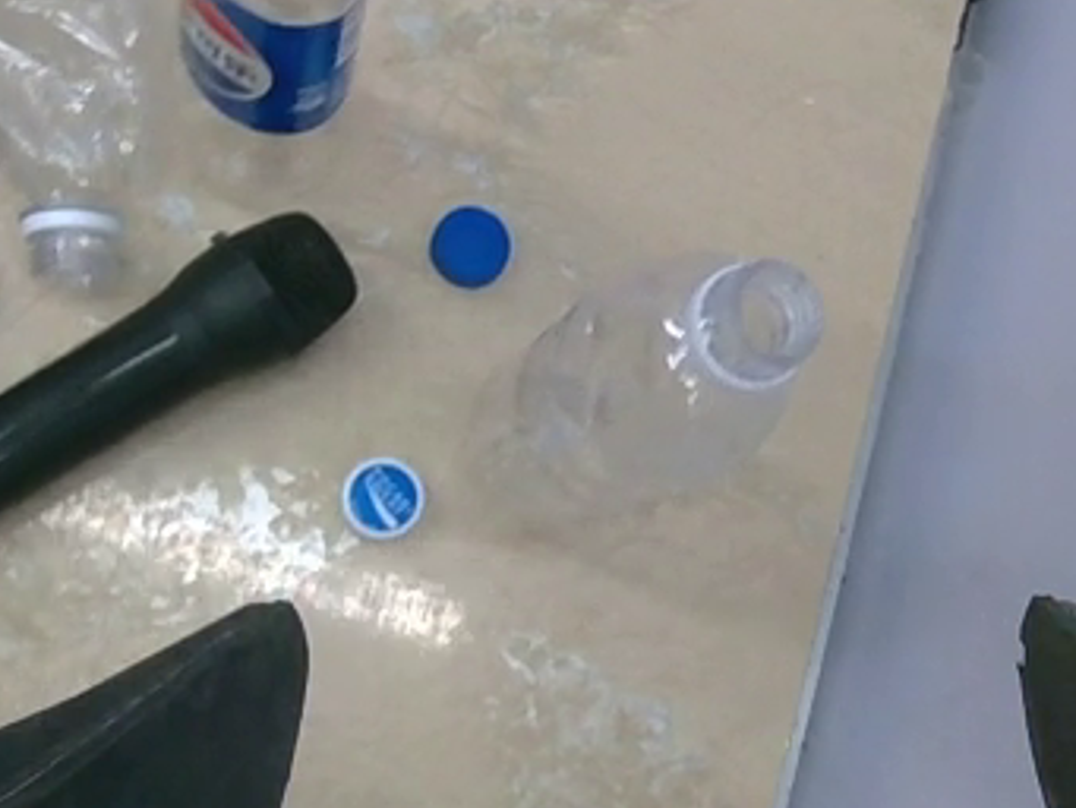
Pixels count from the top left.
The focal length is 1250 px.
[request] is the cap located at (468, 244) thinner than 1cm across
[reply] no
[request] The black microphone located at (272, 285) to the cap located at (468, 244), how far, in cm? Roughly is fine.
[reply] As the crow flies, the black microphone located at (272, 285) to the cap located at (468, 244) is 9cm.
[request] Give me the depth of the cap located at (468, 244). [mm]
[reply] Relative to the camera, the cap located at (468, 244) sits at a depth of 476mm.
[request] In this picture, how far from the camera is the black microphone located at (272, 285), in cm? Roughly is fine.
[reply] In this image, the depth of the black microphone located at (272, 285) is roughly 41cm.
